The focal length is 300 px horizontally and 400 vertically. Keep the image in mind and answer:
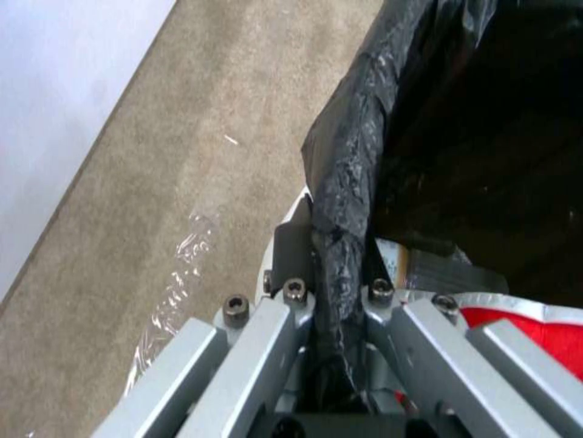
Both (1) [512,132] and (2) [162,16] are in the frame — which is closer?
(1) [512,132]

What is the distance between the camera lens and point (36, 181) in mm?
380

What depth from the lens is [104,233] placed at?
0.452 meters

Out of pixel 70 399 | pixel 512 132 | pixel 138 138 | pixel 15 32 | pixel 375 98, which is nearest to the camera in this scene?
pixel 375 98

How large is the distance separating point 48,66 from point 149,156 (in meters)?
0.177

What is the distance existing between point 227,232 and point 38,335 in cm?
27.0

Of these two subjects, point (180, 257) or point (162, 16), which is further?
point (162, 16)

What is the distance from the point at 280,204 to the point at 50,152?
1.115 feet

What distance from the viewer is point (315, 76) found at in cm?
68.9

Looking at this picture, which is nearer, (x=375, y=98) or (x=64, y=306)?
(x=375, y=98)

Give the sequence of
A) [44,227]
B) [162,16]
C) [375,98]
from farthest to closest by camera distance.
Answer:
[162,16] > [44,227] > [375,98]

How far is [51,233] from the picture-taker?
0.435 metres

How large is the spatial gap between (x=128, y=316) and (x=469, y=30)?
17.88 inches

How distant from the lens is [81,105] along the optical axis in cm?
42.4

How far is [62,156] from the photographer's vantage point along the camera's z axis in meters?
0.416

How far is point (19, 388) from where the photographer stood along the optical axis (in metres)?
0.366

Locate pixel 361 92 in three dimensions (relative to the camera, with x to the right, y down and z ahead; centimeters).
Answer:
(2.5, -3.3, 10.2)

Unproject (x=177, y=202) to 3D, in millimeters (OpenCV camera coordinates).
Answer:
(-188, -20, 494)

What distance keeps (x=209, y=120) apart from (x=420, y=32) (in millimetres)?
500

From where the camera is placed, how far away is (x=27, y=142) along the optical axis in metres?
0.350

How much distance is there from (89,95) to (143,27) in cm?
15.3

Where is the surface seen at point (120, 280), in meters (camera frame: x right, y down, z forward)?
(-0.249, 0.068, 0.433)

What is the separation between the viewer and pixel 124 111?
1.751ft
